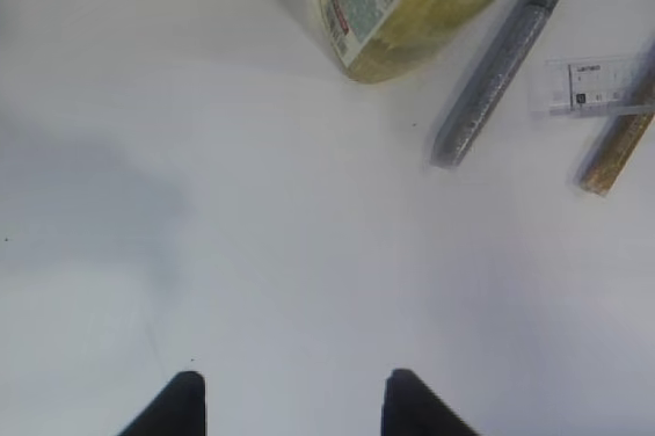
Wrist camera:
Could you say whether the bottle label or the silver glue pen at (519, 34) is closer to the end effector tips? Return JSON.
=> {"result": "bottle label"}
